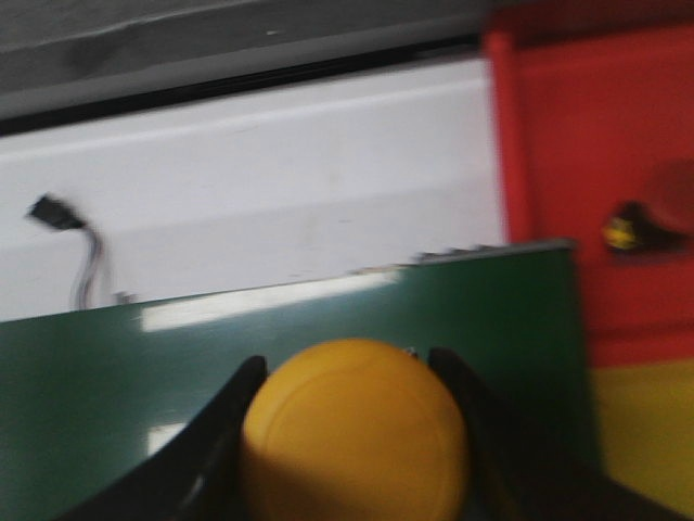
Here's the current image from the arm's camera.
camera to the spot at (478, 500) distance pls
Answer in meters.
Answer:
~0.079 m
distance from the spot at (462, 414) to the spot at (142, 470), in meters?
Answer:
~0.048 m
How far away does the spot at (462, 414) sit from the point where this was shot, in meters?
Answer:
~0.086 m
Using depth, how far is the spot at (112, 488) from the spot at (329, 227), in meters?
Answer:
~0.295 m
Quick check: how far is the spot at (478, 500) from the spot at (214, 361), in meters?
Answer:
~0.215 m
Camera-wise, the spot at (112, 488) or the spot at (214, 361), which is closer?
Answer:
the spot at (112, 488)
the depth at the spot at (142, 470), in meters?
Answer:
~0.072 m
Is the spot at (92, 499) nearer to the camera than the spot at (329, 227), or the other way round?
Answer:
the spot at (92, 499)
